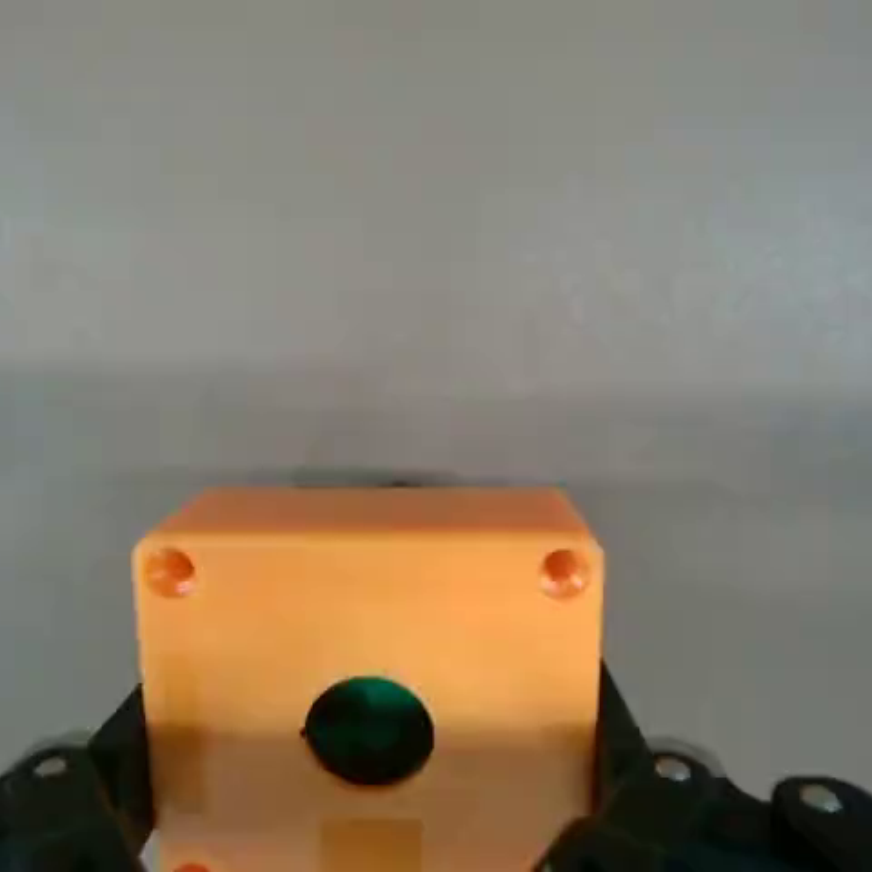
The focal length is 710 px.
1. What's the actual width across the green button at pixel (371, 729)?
2.3 centimeters
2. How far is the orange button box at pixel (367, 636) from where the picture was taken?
11.9 centimeters
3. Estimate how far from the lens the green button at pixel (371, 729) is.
12.2 centimeters
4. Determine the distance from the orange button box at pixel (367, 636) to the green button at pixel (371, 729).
1.8 centimeters
